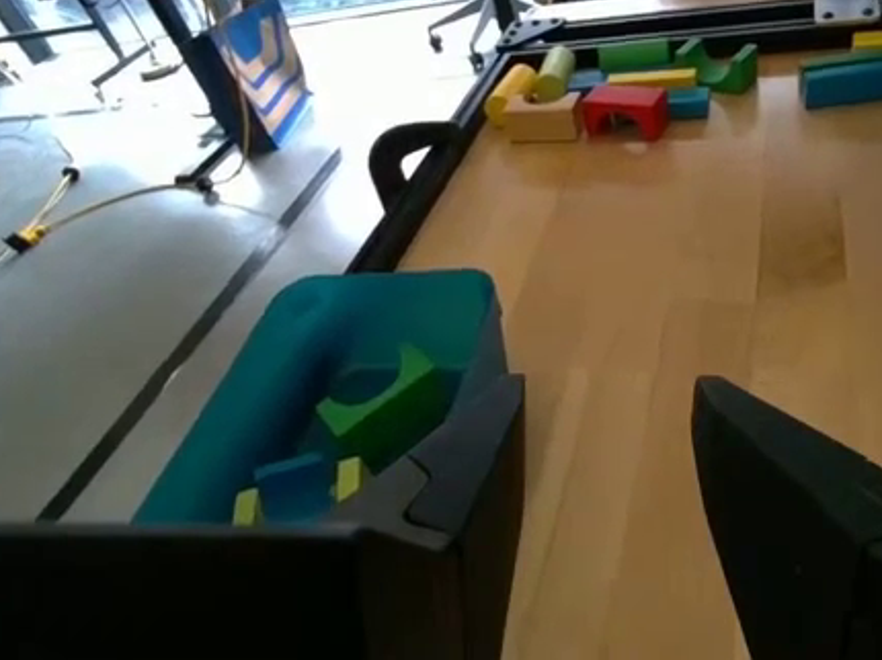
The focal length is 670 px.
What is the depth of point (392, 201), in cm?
49.6
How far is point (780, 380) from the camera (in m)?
0.326
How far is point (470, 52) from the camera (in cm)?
314.8
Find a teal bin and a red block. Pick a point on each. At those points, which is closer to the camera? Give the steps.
Teal bin: pixel (337, 322), depth ~ 37.4 cm
Red block: pixel (638, 103), depth ~ 50.5 cm
Compare the depths: 37.4 < 50.5
Closer: teal bin
